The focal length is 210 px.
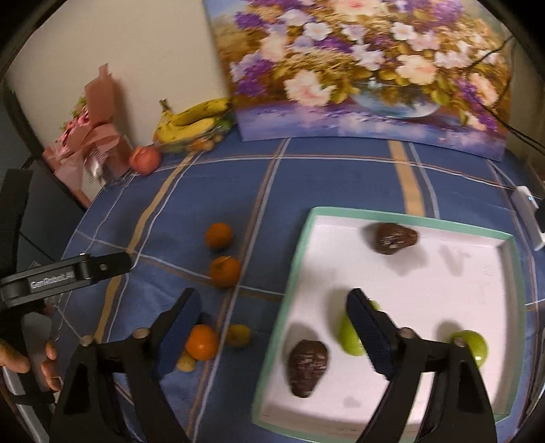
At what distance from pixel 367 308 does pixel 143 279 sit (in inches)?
11.63

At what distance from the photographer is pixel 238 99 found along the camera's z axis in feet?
1.097

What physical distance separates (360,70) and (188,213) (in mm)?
367

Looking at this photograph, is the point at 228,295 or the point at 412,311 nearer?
the point at 412,311

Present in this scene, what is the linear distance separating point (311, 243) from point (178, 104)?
1.607 ft

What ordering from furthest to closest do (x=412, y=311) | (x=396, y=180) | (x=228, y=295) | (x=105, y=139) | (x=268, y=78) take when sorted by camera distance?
1. (x=105, y=139)
2. (x=268, y=78)
3. (x=396, y=180)
4. (x=228, y=295)
5. (x=412, y=311)

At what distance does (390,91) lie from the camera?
24.2 centimetres

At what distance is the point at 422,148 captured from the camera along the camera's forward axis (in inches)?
10.80

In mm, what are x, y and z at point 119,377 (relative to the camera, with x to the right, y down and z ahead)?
(-210, 199, 179)

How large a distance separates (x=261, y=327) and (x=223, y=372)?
0.063 meters

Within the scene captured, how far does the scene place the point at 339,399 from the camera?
0.442ft

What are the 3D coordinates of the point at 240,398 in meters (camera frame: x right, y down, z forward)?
(-0.030, 0.159, 0.155)

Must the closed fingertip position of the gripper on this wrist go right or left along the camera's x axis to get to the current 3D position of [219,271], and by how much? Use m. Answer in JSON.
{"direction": "left", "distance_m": 0.056}

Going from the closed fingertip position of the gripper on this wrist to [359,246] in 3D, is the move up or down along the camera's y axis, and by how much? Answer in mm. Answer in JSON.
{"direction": "up", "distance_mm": 23}

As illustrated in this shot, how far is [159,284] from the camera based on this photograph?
0.252 meters

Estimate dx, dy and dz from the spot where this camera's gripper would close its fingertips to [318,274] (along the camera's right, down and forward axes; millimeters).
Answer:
(48, 5, 79)

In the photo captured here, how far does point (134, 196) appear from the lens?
1.332 ft

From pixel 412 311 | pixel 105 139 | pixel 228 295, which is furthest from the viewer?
pixel 105 139

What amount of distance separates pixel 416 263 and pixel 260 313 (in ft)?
0.571

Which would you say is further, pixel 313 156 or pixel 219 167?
pixel 219 167

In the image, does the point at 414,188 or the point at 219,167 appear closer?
the point at 414,188

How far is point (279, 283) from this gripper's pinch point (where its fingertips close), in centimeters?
8.9

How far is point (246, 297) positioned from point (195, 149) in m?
0.367

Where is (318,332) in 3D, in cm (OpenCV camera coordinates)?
(4.4, 9.2, 17.6)

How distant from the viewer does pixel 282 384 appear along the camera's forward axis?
15.5 cm

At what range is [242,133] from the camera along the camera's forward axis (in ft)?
1.269

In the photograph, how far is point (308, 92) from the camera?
29.3 cm
